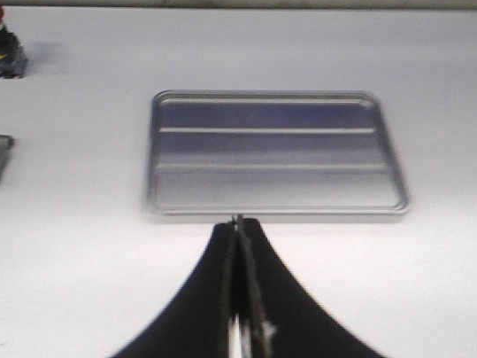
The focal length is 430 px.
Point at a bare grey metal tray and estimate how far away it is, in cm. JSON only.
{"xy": [256, 153], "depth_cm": 42.0}
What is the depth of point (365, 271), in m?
0.354
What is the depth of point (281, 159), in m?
0.417
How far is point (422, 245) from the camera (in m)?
0.369
